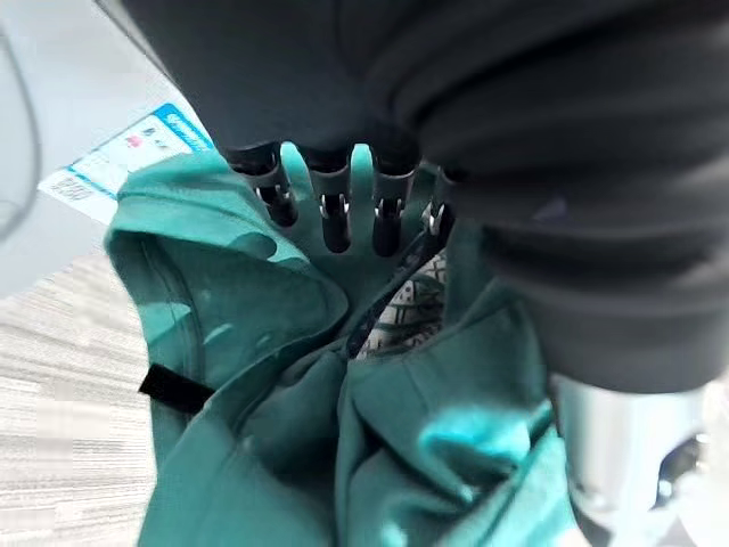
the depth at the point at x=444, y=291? 14.7 cm
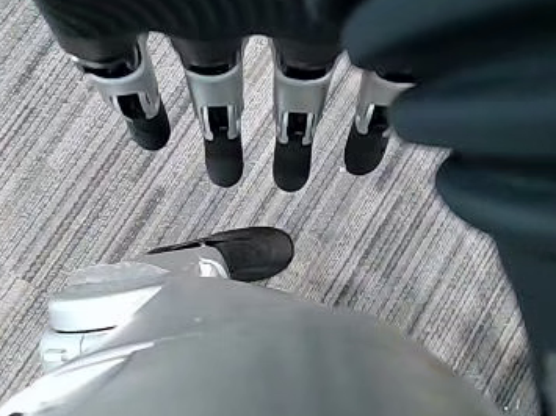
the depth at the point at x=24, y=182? 50.2 cm
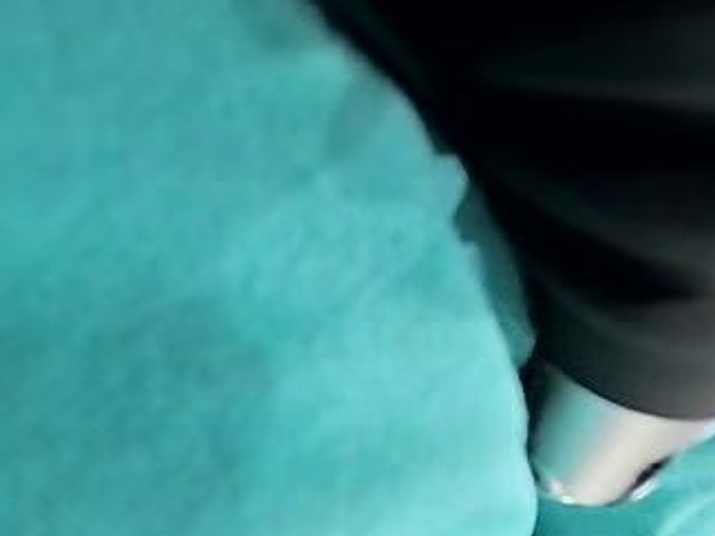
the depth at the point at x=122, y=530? 5.7 cm
